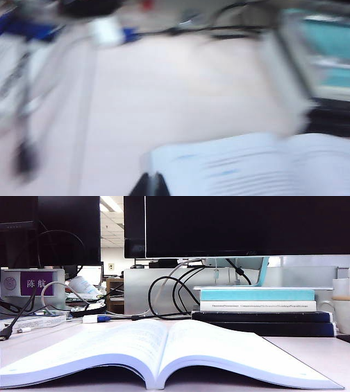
Question: How far is the book near 288,183 from where the fingertips are? Roughly is fine. Tell me briefly.
Answer: My estimate: 34 cm.

